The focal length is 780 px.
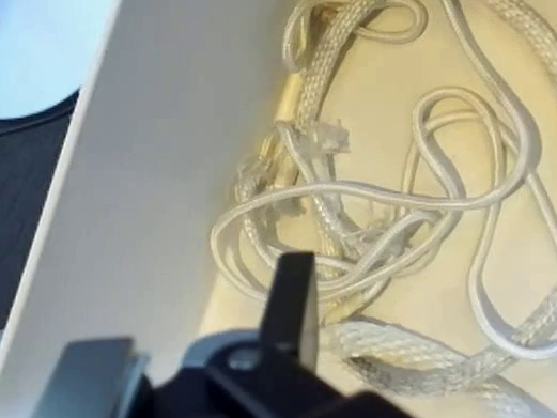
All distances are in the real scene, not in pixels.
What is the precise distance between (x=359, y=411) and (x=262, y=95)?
401 mm

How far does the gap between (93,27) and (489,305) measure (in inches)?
47.23

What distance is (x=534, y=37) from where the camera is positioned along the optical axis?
1.379 ft

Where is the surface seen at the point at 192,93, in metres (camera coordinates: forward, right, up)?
(0.433, -0.045, 0.062)

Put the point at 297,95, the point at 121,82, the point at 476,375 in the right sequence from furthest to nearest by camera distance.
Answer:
the point at 297,95 > the point at 476,375 > the point at 121,82

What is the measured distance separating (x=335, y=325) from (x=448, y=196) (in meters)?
0.10

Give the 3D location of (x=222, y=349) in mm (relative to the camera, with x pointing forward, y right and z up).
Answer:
(122, -8, -21)

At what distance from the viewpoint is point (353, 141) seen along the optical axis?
1.558 ft

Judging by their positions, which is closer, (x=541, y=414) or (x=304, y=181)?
(x=541, y=414)

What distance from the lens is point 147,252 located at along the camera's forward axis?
0.46 metres

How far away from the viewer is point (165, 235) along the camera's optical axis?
46.5 centimetres

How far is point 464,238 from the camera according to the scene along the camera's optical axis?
44.3cm

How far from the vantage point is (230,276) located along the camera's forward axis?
0.50 m

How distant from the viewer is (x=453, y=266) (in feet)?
1.46

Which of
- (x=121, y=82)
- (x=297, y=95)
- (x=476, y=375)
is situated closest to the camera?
(x=121, y=82)

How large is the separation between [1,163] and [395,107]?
1.26 m

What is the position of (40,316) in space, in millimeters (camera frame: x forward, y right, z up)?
(407, -115, -53)

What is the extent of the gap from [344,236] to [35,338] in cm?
17.3

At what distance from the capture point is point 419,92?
0.46 m

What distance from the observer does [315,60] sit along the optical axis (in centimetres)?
47.7

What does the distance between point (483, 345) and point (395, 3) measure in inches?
8.18

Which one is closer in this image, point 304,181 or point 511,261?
point 511,261
